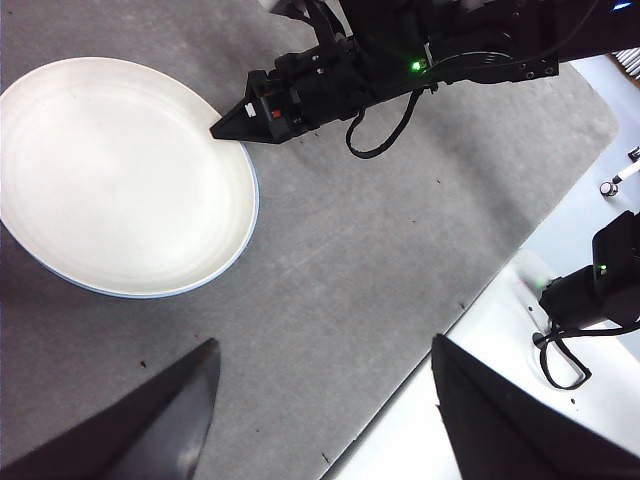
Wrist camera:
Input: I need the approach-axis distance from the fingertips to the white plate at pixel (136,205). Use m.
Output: Something like 0.231 m.
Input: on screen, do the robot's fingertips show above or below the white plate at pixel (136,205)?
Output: In the photo, the robot's fingertips are below the white plate at pixel (136,205).
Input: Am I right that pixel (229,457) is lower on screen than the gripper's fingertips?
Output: Yes.
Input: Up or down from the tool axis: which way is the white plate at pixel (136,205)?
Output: In the gripper's own frame, the vertical direction toward the white plate at pixel (136,205) is down.
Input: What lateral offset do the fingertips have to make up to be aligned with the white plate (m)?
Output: 0.147 m to the left to line up with the white plate.
